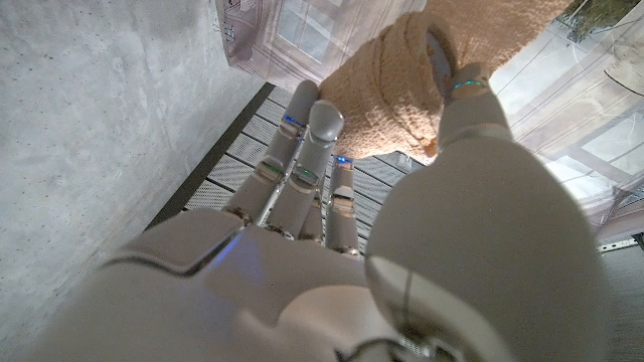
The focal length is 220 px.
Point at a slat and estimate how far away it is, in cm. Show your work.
Pixel: (231, 171)
Endpoints: (224, 185), (237, 160)
Apparent size = sqrt((237 - 224)**2 + (185 - 160)**2) = 28 px
Actual size ~ 16.8 cm
Depth = focal length * actual size / apparent size = 220 * 16.8 / 28 = 132.0 cm
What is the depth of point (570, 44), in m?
0.465
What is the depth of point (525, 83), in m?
0.534
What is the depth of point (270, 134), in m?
1.583
